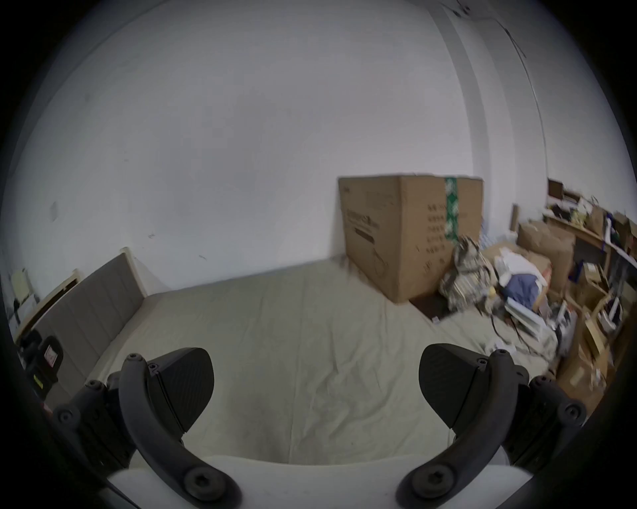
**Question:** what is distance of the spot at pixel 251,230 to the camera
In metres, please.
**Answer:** The camera is 1.063 metres from the spot at pixel 251,230.

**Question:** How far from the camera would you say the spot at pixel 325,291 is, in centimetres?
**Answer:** 86.6 centimetres, roughly.

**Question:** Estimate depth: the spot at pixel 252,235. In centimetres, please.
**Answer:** 107.4 centimetres from the camera.

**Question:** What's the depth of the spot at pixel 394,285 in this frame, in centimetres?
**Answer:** About 70.9 centimetres.

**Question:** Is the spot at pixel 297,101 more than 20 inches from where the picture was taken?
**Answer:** yes

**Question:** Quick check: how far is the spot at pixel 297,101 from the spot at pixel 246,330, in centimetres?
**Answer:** It comes to 120.8 centimetres.

